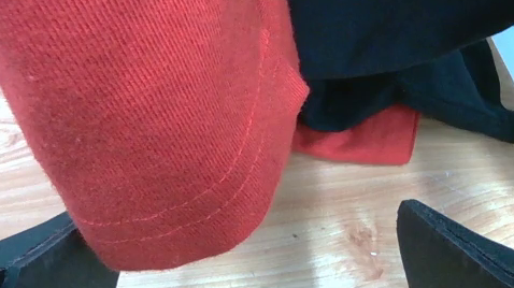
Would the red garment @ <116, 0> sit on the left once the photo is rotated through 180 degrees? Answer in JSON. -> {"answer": "no"}
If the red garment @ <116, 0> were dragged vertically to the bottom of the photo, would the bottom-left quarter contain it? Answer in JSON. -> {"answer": "yes"}
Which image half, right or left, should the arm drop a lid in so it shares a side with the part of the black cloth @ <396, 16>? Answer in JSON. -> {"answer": "right"}
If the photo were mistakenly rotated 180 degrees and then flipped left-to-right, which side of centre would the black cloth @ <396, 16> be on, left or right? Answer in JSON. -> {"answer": "right"}
